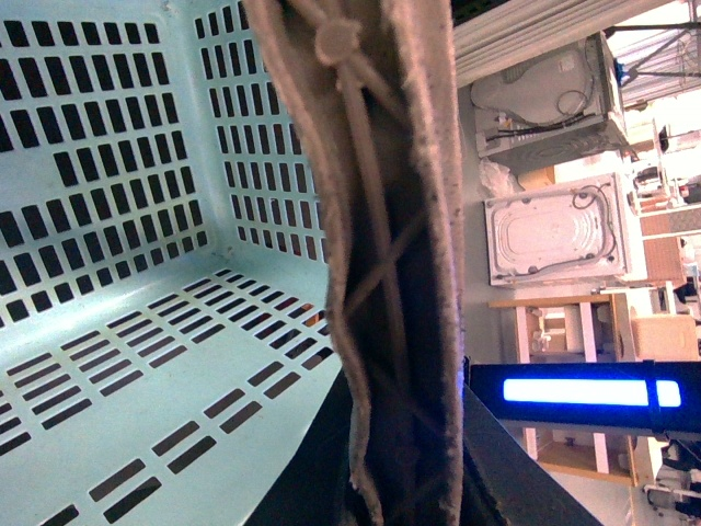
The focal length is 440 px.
What distance separates pixel (15, 373) from the camera, in millimetres? 265 mm
From where the camera stands, is the mint-blue basket at pixel (122, 362) or pixel (149, 209) closer? The mint-blue basket at pixel (122, 362)
If you measured straight from pixel (174, 384) to pixel (213, 480) with a ruler, what would you get, in millimetres? 72 mm
